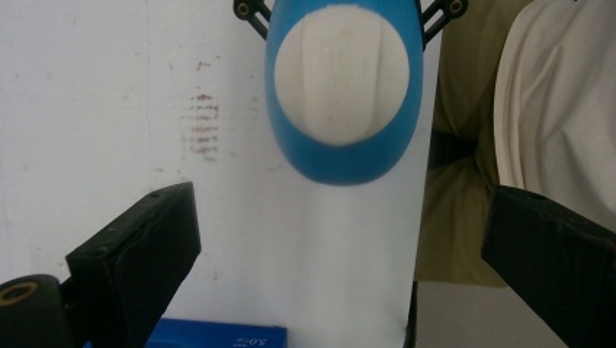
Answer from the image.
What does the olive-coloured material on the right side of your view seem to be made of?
Fabric

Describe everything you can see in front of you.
A rounded blue object with a white oval face and black bracket-like parts at its sides sits at the top of the view, over a white surface with some reddish-brown marks. Part of a blue item with small printed text is at the bottom left, and someone in olive-coloured trousers and a pale top seems to be sitting at the right. My black gripper fingers show at the left and right edges.

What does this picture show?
It shows a close view from my wrist of a blue and white rounded object over a marked white surface, with my black gripper fingers on either side and olive and pale cloth at the right.

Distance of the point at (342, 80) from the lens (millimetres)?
79 millimetres or so.

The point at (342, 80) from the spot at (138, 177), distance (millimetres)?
I'd say 335 millimetres.

